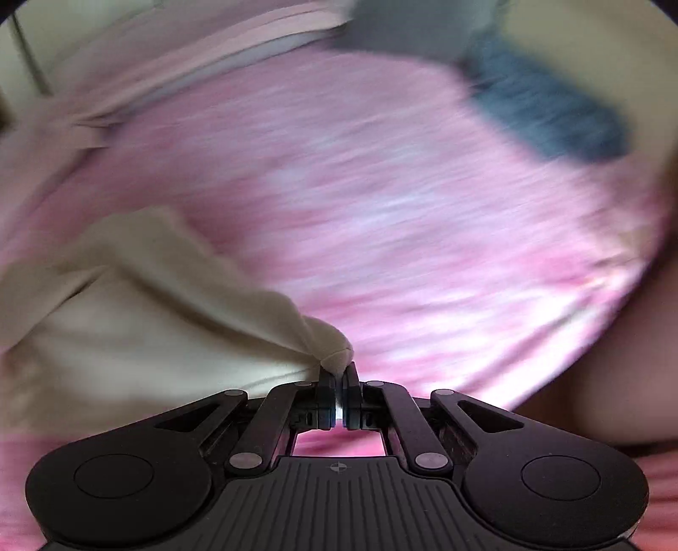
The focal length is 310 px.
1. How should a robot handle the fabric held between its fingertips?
Grip firmly, lift slowly, avoid snagging
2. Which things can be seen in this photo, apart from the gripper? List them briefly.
Pink bedding, cream cloth, blue-grey fabric items
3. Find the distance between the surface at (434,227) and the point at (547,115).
33.3 centimetres
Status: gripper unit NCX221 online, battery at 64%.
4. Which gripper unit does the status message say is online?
The gripper unit online is NCX221.
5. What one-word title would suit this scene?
Bedding
